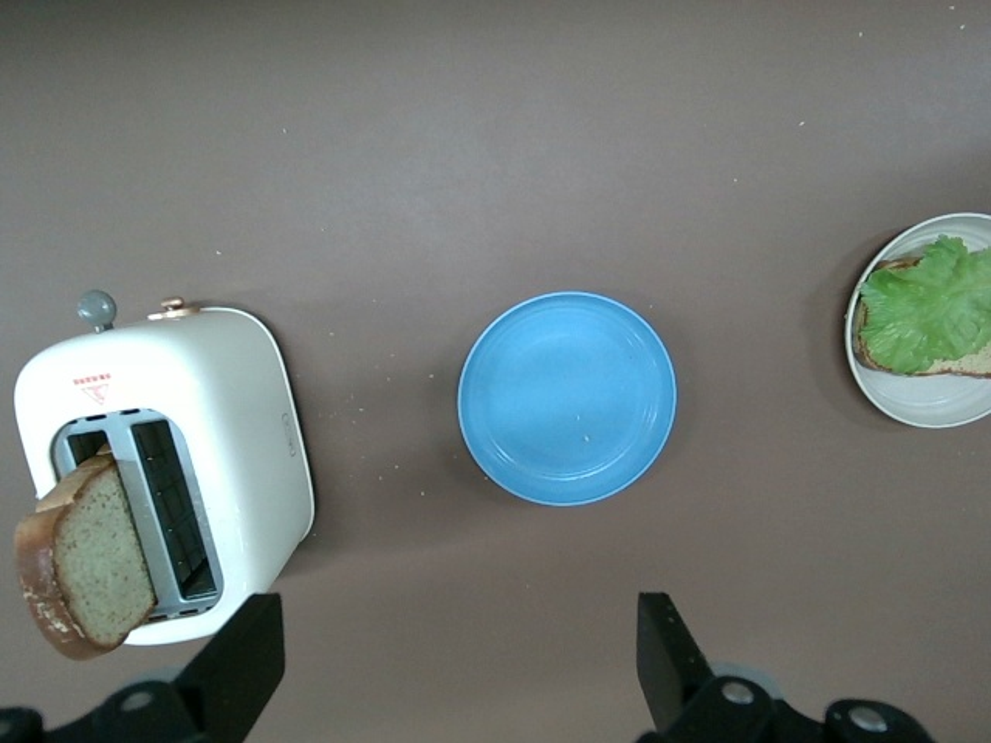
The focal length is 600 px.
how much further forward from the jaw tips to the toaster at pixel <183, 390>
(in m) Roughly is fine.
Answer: Approx. 0.23 m.
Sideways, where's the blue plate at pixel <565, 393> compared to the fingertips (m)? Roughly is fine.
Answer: Best guess: 0.07 m right.
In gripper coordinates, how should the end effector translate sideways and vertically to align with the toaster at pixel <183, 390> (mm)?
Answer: Go 196 mm left and 34 mm up.
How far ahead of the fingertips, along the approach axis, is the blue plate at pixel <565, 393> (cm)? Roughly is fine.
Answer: Roughly 40 cm ahead of the tips.
